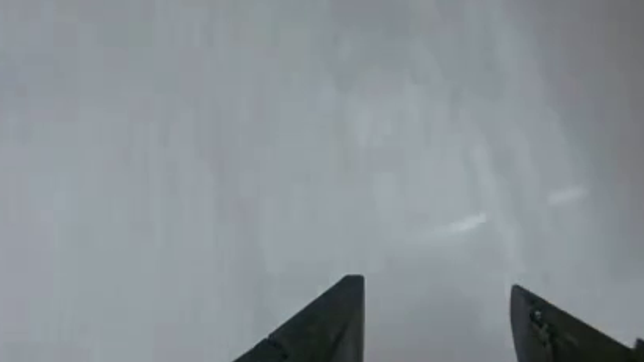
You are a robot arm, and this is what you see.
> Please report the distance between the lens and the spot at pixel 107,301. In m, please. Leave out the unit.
0.257
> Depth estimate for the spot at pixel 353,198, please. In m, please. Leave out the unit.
0.241
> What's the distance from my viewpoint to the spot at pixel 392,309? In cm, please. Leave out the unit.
22.3
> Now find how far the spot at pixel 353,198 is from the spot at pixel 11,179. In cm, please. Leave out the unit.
18.4
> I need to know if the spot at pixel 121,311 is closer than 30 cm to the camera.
Yes.
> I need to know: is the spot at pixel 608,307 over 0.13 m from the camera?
Yes.
